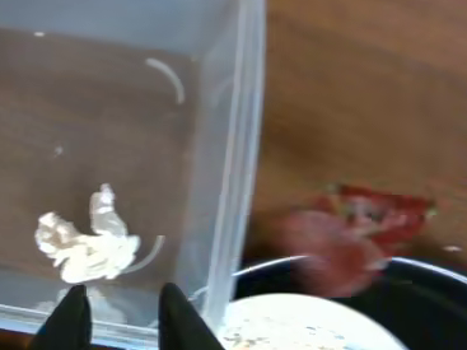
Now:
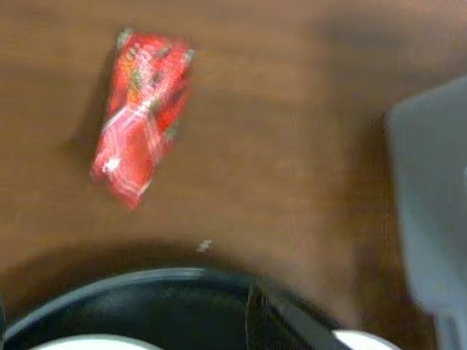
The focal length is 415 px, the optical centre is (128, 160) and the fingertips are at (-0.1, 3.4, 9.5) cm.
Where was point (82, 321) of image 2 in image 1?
[301, 282]
